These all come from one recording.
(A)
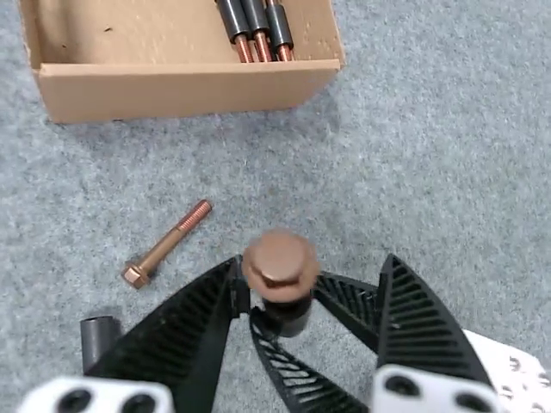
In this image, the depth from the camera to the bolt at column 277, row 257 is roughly 4.4 in.
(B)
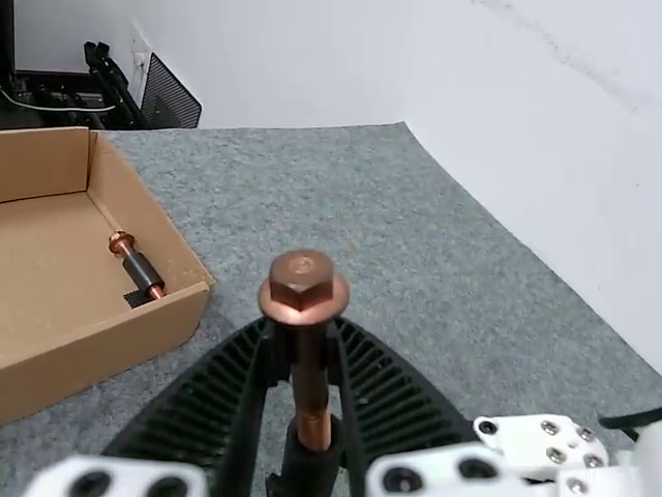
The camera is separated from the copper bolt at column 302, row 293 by 4.2 in.
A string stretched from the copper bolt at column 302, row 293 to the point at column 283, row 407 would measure 10.7 in.
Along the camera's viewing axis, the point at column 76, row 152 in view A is 10.4 in out.
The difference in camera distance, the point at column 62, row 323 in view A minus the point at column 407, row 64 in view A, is -6.1 in.
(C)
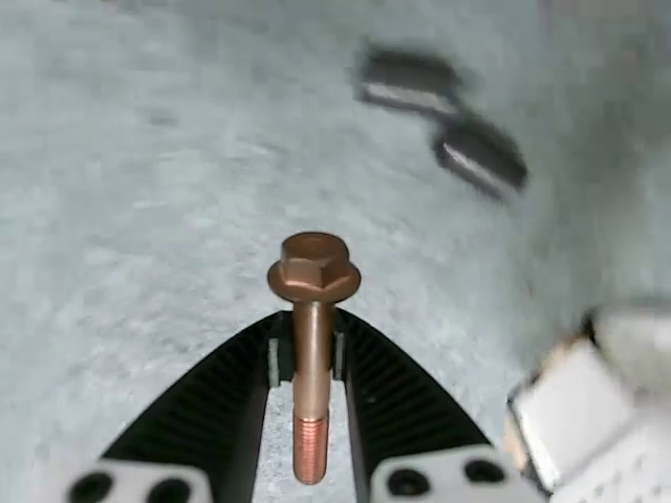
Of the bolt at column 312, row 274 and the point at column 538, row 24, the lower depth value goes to the bolt at column 312, row 274.
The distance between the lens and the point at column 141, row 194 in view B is 14.2 in.
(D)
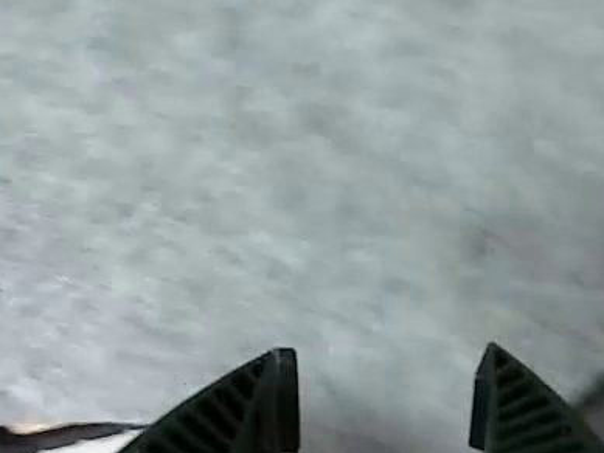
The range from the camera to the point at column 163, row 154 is 7.9 in.
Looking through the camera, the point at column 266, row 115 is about 7.8 in away.
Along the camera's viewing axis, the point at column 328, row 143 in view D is 7.9 in out.
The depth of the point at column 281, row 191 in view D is 8.1 in.
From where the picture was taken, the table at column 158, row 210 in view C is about 8.0 in away.
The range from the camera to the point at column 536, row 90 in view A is 17.6 in.
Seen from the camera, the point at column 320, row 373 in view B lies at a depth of 4.7 in.
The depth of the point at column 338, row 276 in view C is 4.6 in.
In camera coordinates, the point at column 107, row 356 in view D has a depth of 8.7 in.
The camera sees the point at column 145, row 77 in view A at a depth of 8.3 in.
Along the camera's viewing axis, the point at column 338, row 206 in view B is 23.3 in out.
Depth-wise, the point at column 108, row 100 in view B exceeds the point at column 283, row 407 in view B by 39.1 in.
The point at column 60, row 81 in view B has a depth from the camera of 54.9 in.
